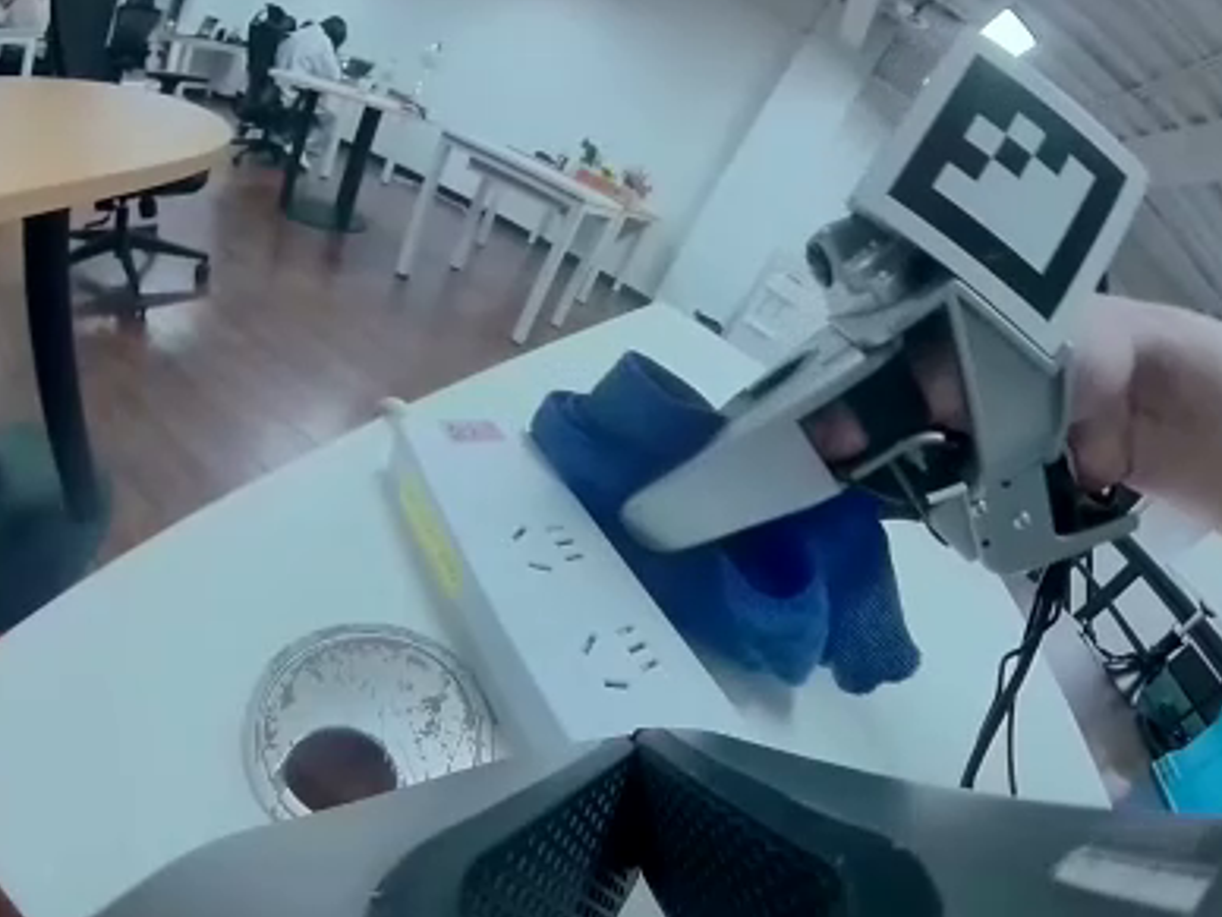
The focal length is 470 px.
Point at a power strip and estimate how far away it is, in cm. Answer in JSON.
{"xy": [574, 653], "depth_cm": 12.5}
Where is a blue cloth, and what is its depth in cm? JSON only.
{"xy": [798, 594], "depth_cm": 15.0}
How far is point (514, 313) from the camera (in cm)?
237.2
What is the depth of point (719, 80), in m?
2.70
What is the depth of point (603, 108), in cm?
293.5
